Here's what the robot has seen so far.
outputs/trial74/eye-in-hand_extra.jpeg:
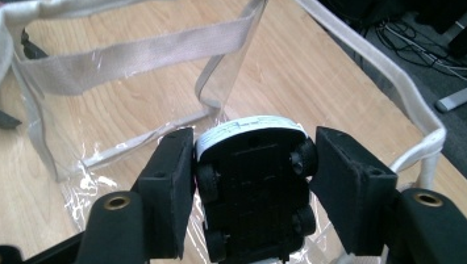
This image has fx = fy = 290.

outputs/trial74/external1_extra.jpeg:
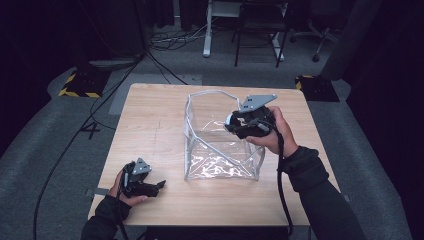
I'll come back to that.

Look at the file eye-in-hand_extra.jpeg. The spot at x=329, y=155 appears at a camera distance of 9 cm.
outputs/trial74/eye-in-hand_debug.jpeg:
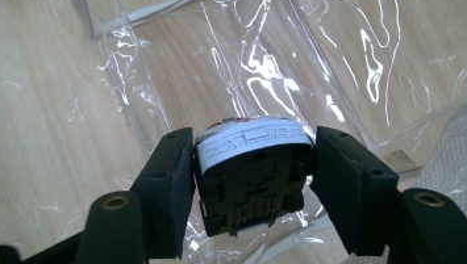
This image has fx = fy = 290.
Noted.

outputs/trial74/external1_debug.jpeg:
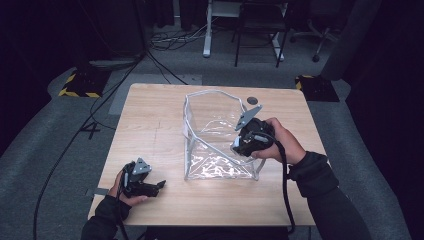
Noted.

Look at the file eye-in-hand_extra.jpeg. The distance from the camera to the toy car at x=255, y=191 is 9 cm.
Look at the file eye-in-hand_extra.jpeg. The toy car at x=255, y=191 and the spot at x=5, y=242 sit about 27 cm from each other.
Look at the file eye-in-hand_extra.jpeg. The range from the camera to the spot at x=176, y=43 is 22 cm.
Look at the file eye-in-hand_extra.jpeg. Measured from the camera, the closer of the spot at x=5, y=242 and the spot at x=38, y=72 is the spot at x=38, y=72.
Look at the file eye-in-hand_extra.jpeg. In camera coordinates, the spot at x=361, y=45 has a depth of 22 cm.
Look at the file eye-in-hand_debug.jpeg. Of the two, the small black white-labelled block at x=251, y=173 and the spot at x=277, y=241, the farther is the spot at x=277, y=241.
